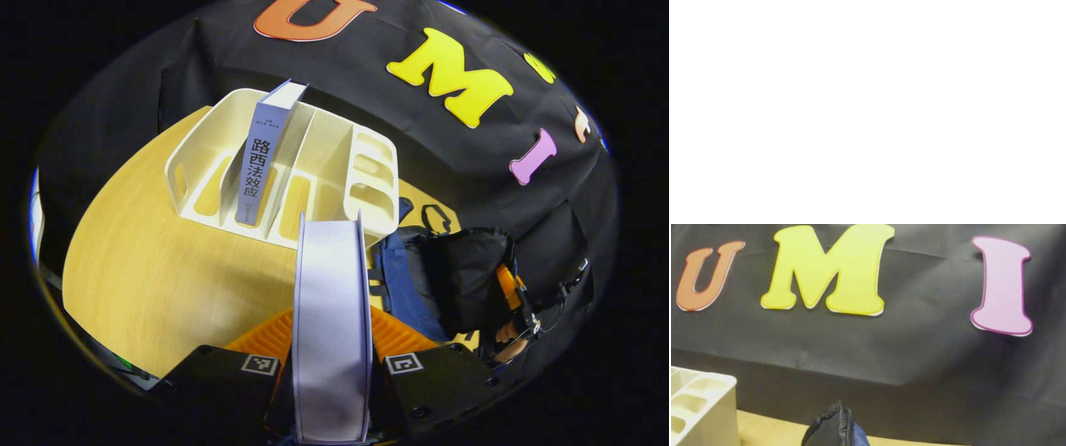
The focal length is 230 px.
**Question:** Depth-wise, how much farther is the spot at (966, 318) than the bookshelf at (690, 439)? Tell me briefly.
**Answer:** 305 mm farther.

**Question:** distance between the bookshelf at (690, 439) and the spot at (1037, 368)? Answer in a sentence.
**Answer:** That's roughly 750 mm.

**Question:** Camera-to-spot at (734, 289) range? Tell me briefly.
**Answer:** Approximately 637 mm.

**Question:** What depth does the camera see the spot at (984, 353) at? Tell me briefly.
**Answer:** 523 mm or so.

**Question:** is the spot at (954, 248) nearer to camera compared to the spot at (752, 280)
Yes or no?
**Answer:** Yes.

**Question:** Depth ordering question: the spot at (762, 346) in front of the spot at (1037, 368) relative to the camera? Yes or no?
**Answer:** No.

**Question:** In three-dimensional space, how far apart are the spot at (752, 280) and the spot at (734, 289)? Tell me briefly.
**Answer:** Around 72 mm.

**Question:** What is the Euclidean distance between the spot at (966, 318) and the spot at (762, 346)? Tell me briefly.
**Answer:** 539 mm or so.

